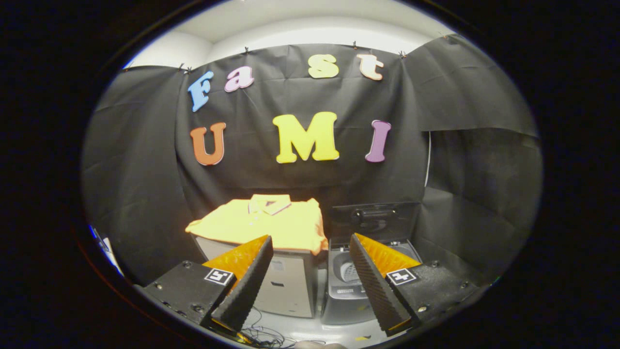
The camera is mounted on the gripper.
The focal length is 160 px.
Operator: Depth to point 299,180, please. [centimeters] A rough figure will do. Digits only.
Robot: 92
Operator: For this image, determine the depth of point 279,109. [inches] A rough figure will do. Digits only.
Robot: 31
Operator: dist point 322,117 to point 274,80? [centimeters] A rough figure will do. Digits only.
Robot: 41
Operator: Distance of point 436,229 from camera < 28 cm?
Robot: Nope.
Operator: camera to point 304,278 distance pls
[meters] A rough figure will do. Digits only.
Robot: 0.33
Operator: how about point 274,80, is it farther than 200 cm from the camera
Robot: Nope.
